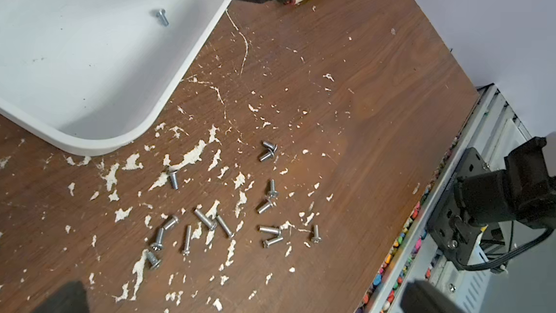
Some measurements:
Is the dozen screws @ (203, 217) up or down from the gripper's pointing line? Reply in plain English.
Move down.
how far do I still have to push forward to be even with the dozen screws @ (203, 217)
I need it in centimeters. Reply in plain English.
About 15.6 centimeters.
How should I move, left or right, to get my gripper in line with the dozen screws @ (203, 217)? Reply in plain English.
I'm going with left.
